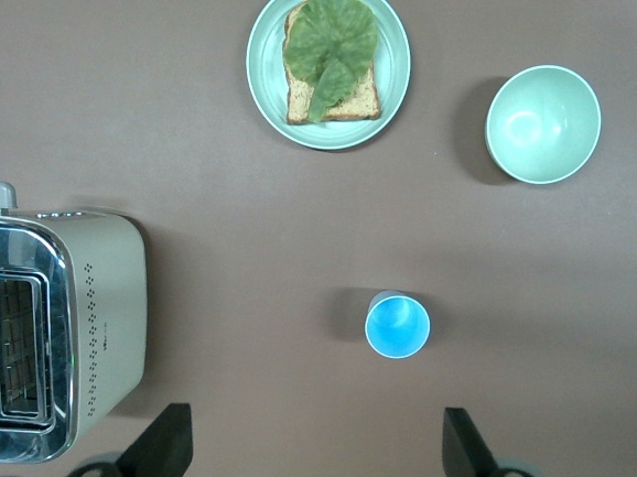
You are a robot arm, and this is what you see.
[INFO] L/R of the toaster w.r.t. gripper: Left
[INFO] the toaster ahead of fingertips along the approach axis: 24.1 cm
[INFO] forward reach from the gripper tips to the cup at (397, 320): 41.8 cm
[INFO] sideways alignment to the cup at (397, 320): 8.1 cm to the right
